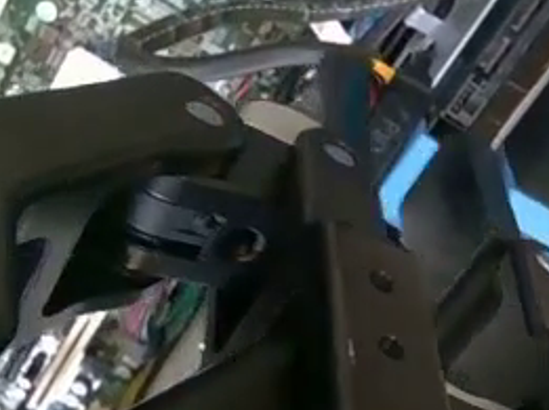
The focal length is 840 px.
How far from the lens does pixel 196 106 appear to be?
11.3 cm

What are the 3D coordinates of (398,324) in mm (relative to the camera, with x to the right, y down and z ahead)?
(13, 13, 87)

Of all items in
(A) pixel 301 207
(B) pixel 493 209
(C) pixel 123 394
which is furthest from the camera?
(C) pixel 123 394

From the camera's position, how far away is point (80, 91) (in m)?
0.104

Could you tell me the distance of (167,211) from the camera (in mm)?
106

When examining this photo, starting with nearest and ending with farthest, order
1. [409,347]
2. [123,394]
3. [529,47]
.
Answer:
[409,347], [529,47], [123,394]

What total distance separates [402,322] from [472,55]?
137 millimetres

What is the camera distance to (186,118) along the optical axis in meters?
0.110

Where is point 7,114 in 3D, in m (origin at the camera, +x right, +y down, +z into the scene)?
(-0.029, -0.010, 0.094)

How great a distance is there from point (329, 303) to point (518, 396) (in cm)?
3.3

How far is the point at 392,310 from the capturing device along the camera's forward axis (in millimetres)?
89

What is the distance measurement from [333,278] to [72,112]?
0.120ft

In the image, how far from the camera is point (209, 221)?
4.34 inches

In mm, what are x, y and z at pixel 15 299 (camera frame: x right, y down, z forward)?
(-22, 8, 75)

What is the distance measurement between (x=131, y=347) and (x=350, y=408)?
0.360 meters

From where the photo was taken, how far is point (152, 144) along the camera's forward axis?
0.338 feet

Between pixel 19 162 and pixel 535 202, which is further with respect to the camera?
pixel 535 202

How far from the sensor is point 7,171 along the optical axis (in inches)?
3.41

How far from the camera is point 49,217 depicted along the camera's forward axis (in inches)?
3.67

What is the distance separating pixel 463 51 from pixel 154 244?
12.9cm

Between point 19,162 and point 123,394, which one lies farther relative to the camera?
point 123,394

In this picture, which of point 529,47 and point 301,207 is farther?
point 529,47

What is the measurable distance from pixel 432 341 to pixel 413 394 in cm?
1.0
